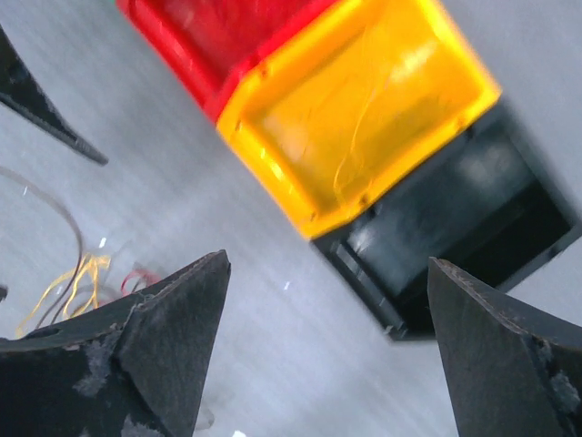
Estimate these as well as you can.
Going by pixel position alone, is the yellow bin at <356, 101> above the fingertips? yes
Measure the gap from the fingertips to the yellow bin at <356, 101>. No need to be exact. 9 in
